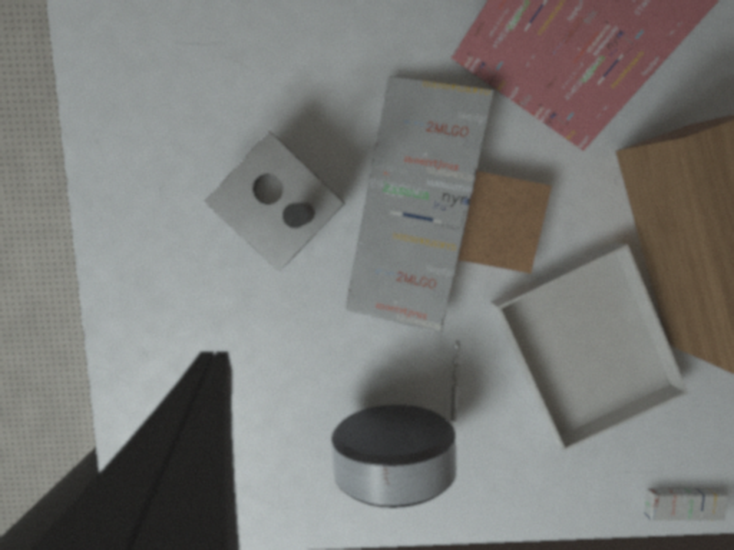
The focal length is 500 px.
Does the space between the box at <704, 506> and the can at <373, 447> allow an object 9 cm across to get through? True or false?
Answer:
true
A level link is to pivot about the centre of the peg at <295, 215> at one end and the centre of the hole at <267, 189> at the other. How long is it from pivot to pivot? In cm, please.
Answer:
3
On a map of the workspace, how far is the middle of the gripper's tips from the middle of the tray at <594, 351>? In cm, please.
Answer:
22
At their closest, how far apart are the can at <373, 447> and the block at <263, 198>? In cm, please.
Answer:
12
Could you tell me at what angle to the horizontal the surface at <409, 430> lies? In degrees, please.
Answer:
90
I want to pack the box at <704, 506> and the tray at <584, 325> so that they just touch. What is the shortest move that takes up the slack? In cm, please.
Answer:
7
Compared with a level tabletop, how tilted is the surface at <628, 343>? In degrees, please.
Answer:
0
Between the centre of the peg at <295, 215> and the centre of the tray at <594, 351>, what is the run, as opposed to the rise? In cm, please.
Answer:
23
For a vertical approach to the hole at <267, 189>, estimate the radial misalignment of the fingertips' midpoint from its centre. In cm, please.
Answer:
5
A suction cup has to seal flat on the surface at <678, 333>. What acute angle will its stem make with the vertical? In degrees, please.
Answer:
90
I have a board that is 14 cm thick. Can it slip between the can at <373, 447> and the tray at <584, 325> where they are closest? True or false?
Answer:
false
